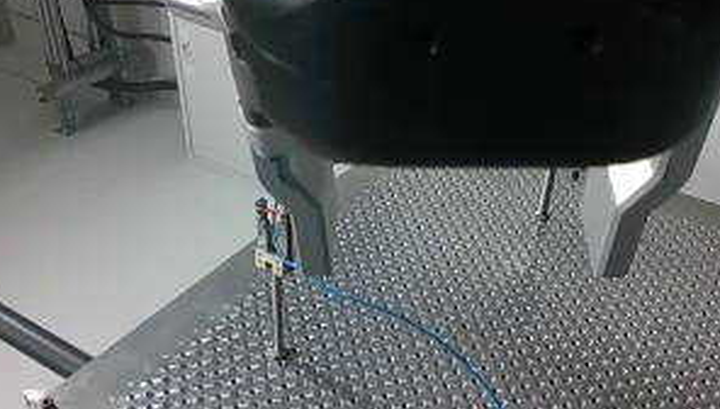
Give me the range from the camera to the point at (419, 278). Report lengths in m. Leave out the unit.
0.79
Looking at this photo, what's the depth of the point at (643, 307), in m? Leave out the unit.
0.76
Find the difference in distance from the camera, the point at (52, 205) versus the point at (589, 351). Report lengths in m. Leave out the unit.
1.39
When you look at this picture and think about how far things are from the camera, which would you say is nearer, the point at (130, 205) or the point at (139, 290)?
point at (139, 290)
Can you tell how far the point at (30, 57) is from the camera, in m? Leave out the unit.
2.87
